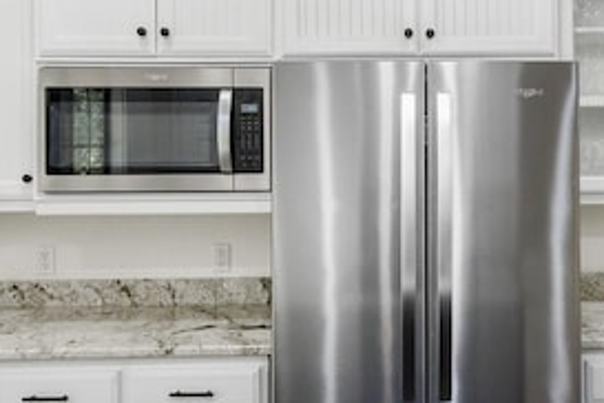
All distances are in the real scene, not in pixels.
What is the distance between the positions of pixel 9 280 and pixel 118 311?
47 cm

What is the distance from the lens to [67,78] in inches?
106

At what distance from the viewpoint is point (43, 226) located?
3.16 metres

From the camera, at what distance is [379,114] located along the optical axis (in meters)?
2.23

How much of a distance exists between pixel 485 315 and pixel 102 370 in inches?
47.6

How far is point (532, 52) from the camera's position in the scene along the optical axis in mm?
2486

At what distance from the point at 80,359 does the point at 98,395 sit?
124 mm

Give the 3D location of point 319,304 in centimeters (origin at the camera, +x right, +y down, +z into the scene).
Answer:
(6, 31, 226)

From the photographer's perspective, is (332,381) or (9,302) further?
(9,302)

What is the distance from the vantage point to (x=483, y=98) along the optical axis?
7.19 feet

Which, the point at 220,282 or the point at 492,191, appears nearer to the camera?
the point at 492,191

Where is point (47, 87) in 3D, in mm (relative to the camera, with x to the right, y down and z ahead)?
(-848, -392, 2702)

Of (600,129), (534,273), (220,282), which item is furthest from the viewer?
(220,282)

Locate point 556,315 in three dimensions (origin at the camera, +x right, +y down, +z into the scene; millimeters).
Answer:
(777, 348, 2167)

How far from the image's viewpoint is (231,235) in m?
3.09

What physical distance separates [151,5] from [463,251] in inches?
54.2

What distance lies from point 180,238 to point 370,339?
3.76 ft

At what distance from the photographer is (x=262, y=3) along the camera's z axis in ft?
8.56

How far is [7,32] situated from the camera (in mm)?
2839

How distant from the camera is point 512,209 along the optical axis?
218cm

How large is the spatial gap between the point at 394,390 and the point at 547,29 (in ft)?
4.35

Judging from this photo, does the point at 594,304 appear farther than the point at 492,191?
Yes

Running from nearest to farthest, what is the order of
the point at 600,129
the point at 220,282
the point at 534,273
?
1. the point at 534,273
2. the point at 600,129
3. the point at 220,282
